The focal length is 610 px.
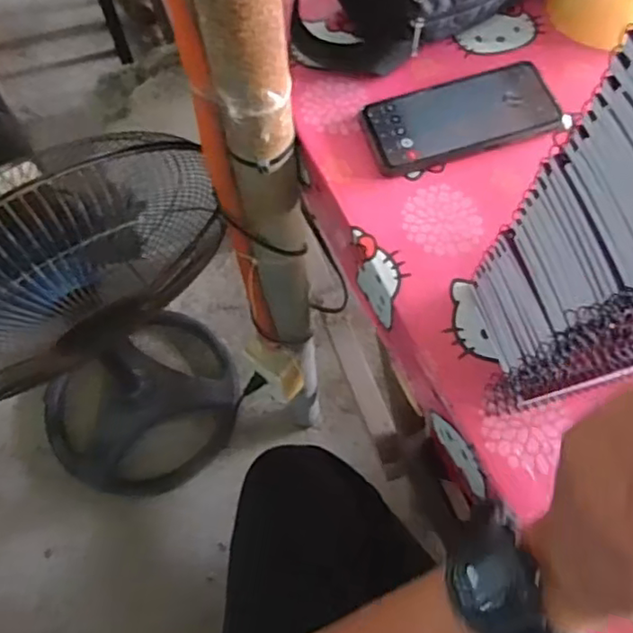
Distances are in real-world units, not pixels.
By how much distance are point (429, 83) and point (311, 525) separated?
0.45 metres

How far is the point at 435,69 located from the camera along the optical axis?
1.821 ft

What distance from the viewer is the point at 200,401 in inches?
48.33

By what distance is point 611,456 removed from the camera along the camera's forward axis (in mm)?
211

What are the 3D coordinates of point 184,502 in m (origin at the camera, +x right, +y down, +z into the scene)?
(-0.266, 0.375, 1.236)

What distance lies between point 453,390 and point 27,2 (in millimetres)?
1910

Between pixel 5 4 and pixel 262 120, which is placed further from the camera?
pixel 5 4

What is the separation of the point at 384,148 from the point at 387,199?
0.04 metres

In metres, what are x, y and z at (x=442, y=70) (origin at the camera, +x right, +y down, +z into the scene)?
(0.115, -0.223, 0.555)

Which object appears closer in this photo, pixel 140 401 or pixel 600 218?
pixel 600 218

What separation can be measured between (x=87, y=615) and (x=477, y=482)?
1010 millimetres

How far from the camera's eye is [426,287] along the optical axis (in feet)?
1.54

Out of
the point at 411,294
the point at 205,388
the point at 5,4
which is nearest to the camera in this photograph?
the point at 411,294

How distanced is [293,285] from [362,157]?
9.35 inches

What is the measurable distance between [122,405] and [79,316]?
0.68m

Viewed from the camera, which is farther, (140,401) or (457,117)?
(140,401)

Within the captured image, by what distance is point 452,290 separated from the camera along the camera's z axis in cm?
46.9

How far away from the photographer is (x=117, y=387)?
123.6 centimetres

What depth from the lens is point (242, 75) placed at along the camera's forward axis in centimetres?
43.2

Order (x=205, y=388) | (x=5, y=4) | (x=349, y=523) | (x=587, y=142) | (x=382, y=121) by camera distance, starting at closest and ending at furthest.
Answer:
1. (x=587, y=142)
2. (x=382, y=121)
3. (x=349, y=523)
4. (x=205, y=388)
5. (x=5, y=4)

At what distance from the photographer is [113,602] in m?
1.17

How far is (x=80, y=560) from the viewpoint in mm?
1195

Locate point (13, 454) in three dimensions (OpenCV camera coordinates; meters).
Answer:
(-0.621, 0.282, 1.252)
